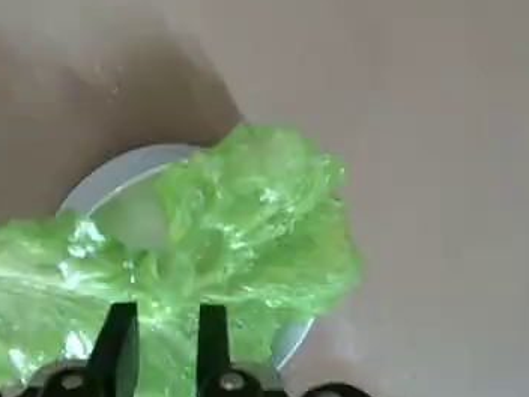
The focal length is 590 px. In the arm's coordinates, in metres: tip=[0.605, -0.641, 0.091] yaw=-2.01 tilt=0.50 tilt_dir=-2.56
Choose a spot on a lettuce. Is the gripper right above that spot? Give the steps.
Lettuce: at (170, 257)
Where the gripper would land: (161, 319)
Gap right in the image: about 0.007 m
Gap up in the image: about 0.014 m
Image right, in the arm's axes = (cos(yaw), sin(yaw)) = (cos(-2.01), sin(-2.01)) = (-0.425, -0.905)
Image up, in the arm's axes = (-sin(yaw), cos(yaw)) = (0.905, -0.425)
Move = gap right * image right + gap up * image up = 0.007 * (-0.425, -0.905) + 0.014 * (0.905, -0.425) = (0.010, -0.012) m
Goal = tip + move = (0.605, -0.641) + (0.010, -0.012) = (0.615, -0.653) m
Length of the move = sqrt(0.010^2 + (-0.012)^2) = 0.016 m
Lined up (within 0.02 m)? 0.016 < 0.02, so yes
